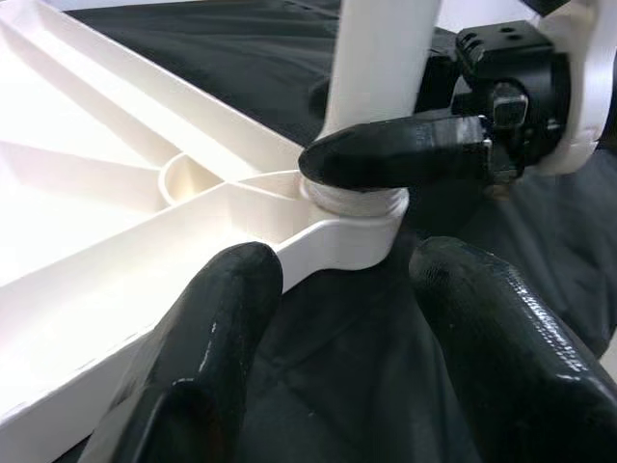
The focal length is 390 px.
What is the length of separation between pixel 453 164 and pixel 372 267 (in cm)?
8.5

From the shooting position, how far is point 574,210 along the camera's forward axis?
0.854ft

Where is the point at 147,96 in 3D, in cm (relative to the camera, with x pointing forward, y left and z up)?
(28.9, 12.2, 9.8)

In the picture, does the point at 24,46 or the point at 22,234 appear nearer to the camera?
the point at 22,234

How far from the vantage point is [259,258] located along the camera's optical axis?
9.0 centimetres

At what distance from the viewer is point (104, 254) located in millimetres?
162

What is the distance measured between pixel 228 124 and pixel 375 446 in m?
0.192

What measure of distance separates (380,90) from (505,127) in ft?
0.150

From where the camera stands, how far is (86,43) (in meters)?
0.323

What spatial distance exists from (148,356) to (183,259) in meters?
0.127

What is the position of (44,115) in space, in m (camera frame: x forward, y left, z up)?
(0.279, 0.190, 0.081)

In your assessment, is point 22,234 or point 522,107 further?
point 22,234

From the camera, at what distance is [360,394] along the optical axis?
0.503 ft

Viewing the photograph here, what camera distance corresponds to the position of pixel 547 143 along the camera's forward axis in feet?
0.457

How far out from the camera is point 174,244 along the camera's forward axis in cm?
18.1

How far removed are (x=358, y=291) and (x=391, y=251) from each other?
37mm

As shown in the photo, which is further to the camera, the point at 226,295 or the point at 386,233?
the point at 386,233

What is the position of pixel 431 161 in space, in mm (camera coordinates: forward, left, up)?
(136, -42, 23)

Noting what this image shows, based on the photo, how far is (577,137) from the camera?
135mm

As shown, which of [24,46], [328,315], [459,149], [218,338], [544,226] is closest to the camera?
[218,338]

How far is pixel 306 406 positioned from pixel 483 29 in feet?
0.526

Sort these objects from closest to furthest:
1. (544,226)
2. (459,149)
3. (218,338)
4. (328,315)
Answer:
(218,338), (459,149), (328,315), (544,226)

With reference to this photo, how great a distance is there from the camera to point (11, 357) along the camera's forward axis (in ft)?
0.462
